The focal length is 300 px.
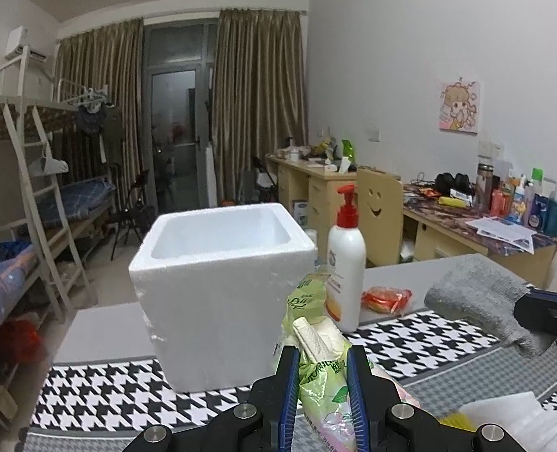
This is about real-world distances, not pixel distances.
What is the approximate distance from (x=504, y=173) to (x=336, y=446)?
1.437 m

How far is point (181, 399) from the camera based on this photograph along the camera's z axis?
28.0cm

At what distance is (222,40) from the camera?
3182 mm

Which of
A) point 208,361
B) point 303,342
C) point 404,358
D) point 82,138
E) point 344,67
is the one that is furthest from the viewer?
point 82,138

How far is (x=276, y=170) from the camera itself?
129.73 inches

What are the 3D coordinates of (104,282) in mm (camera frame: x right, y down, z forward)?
(-1463, 393, 2152)

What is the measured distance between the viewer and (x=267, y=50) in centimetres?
333.9

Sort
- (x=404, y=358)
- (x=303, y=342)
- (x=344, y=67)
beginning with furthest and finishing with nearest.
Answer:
(x=344, y=67)
(x=404, y=358)
(x=303, y=342)

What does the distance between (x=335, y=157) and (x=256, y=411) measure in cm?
294.8

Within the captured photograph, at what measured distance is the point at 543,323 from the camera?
99mm

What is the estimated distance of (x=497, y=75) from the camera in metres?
1.033

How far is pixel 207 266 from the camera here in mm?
248

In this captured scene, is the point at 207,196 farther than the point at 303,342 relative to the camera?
Yes

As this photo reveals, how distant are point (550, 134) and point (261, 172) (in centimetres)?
273.9

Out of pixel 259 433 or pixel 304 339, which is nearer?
pixel 259 433

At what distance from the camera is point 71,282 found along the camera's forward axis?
1.575 m

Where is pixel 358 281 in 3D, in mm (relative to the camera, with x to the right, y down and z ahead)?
(100, 69, 362)

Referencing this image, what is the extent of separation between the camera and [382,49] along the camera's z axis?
195.7 cm

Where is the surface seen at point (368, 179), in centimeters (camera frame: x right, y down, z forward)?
(39.0, -21.7, 127.7)

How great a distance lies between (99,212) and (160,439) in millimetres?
3290

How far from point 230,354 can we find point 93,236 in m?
3.063

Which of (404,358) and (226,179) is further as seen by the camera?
(226,179)

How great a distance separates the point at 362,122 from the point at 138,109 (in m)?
2.624
